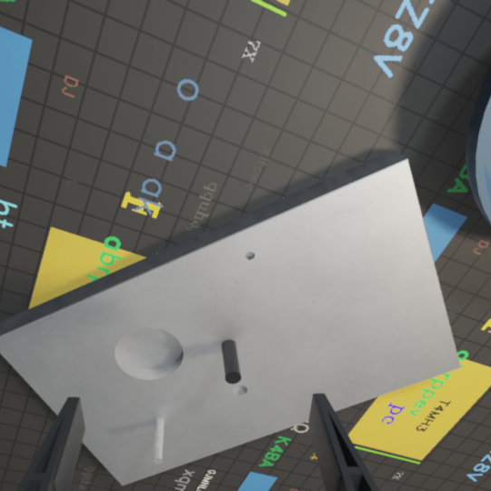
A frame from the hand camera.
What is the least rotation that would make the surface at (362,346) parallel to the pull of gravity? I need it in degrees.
90

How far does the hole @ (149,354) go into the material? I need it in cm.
0.8

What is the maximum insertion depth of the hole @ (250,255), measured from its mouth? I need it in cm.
0.3

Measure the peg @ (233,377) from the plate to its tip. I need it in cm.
2.3

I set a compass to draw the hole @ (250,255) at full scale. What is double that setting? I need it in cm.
0.4

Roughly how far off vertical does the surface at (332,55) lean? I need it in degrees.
90

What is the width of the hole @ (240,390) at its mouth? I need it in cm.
0.8

